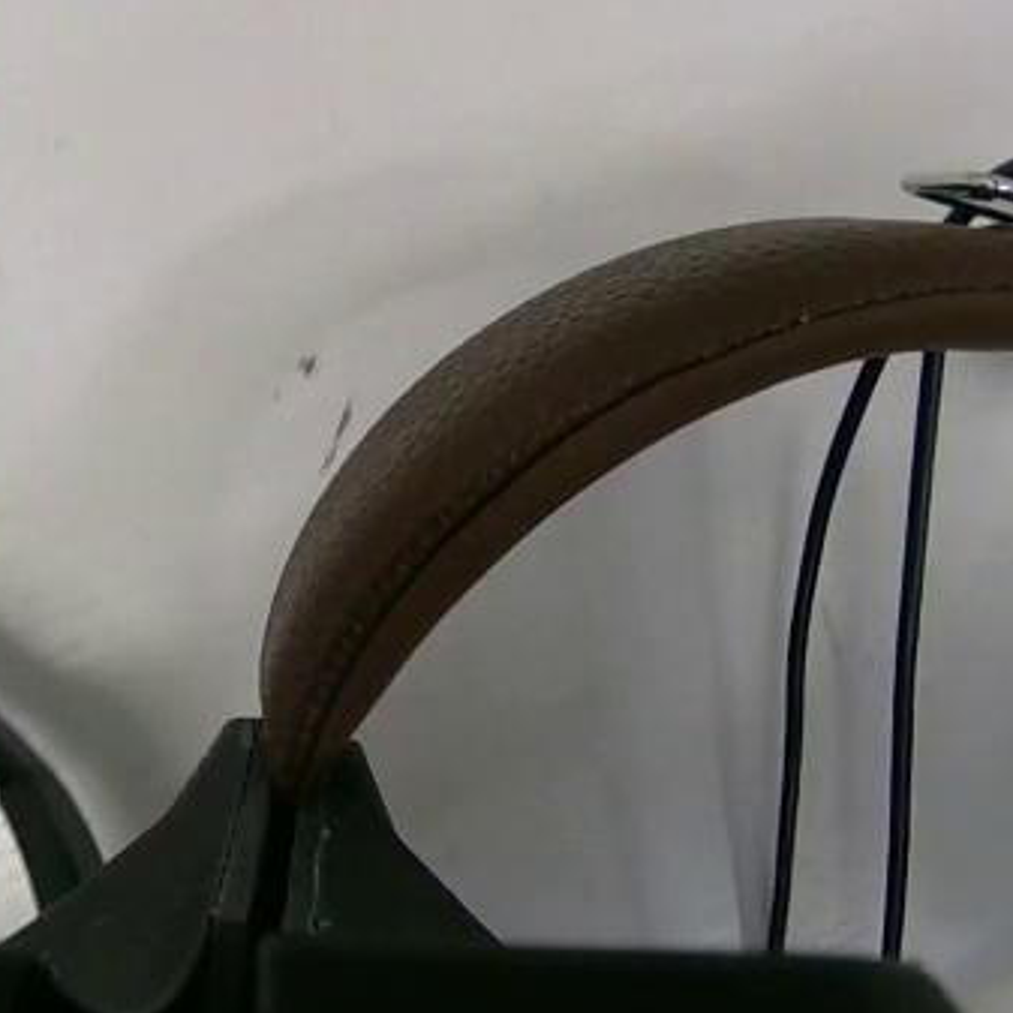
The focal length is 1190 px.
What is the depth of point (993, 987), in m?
0.190
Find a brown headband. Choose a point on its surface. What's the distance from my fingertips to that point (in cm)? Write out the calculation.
Where the fingertips would meet: at (294, 756), depth ≈ 14.9 cm
Brown headband: at (665, 335), depth ≈ 10.4 cm
Forward = object depth − fingertip depth = 10.4 − 14.9 = -4.5 cm
Right of the fingertips ≈ 3.5 cm
Down from the fingertips ≈ -4.2 cm
Straight-line distance = √(forward² + right² + down²) = √((-4.5)² + 3.5² + (-4.2)²) = 7.1 cm
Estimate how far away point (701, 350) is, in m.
0.103
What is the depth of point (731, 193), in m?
0.183
